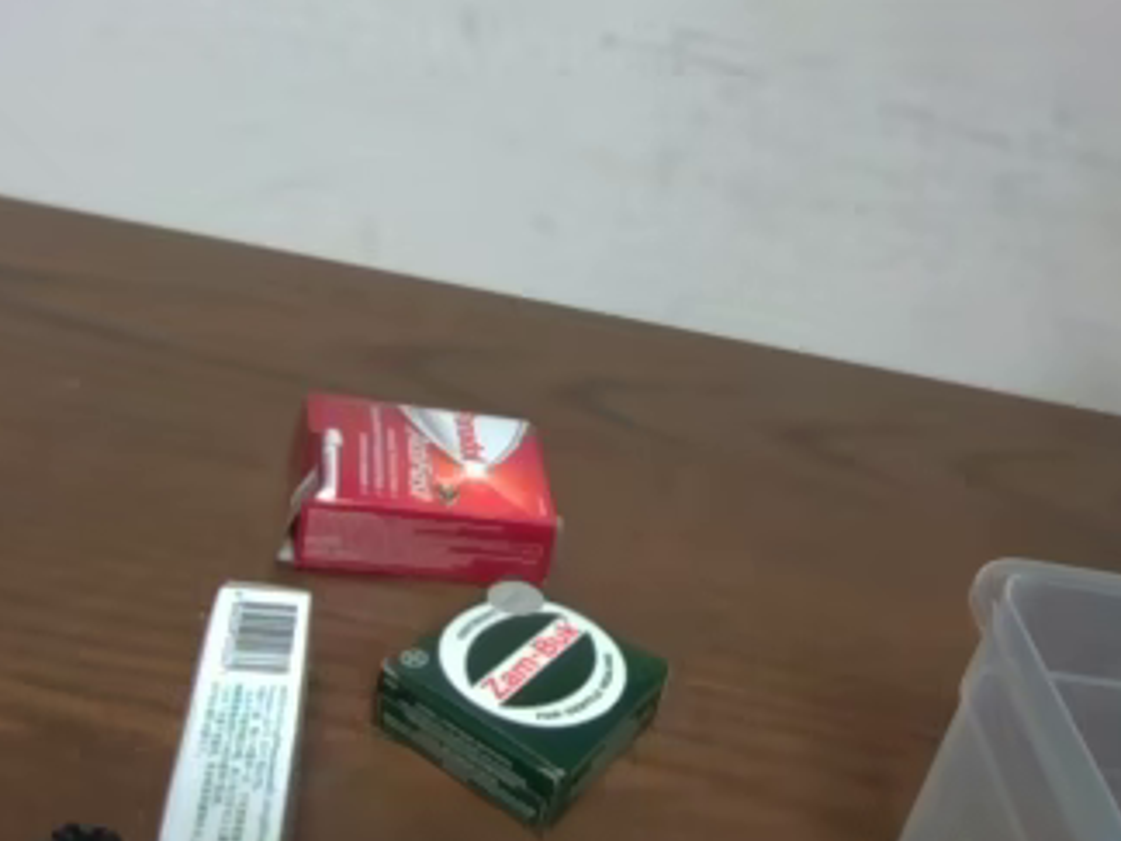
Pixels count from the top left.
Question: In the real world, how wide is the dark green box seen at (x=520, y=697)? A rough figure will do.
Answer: About 63 millimetres.

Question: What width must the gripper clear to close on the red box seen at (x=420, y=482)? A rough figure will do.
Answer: About 87 millimetres, judging by the image.

